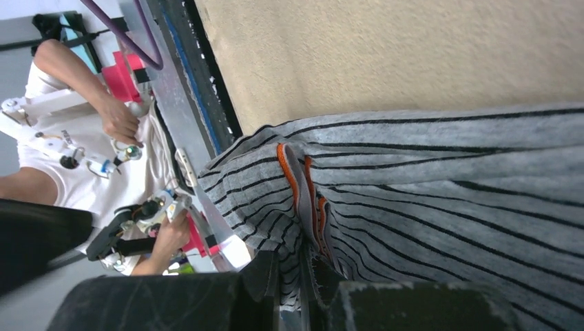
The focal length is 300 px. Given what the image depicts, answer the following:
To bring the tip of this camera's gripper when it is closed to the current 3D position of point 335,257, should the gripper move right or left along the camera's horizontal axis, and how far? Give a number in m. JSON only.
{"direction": "right", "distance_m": 0.019}

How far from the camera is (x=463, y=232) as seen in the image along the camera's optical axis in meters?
0.071

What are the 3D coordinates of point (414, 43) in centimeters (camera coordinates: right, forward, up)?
(2.7, 6.9, 2.9)

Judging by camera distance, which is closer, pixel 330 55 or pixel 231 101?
pixel 330 55

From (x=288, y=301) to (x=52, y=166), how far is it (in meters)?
1.206

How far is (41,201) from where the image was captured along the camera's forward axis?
948 millimetres

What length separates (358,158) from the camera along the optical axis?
9.2cm

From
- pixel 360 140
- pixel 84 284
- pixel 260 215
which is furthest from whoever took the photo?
pixel 260 215

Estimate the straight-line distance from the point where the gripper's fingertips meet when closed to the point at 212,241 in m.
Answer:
0.650

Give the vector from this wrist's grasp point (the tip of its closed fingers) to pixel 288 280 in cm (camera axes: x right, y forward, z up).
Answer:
(-0.1, -2.4, -0.9)

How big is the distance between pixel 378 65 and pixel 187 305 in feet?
0.240

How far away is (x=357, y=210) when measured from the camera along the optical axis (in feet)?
0.339

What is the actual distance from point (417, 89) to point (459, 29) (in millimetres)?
17

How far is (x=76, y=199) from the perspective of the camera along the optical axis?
103.5 centimetres

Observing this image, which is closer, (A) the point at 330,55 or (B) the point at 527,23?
(B) the point at 527,23

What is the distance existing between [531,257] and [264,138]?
0.104 metres

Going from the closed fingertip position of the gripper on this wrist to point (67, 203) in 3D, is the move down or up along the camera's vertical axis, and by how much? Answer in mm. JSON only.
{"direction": "down", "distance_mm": 81}

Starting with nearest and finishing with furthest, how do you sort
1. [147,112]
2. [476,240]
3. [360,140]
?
[476,240], [360,140], [147,112]

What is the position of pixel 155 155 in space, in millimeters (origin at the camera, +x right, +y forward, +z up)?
(-496, 1046, 48)

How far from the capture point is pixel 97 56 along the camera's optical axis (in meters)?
1.985

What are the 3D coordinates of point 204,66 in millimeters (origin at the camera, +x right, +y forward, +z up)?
(-72, 231, 80)

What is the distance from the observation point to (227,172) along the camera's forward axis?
0.126 meters

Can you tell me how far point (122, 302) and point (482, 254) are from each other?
0.072 meters

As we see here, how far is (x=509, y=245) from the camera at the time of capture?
0.204ft

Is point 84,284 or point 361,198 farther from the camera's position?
point 361,198

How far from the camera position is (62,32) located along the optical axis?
6.317ft

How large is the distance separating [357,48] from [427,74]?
2.4 centimetres
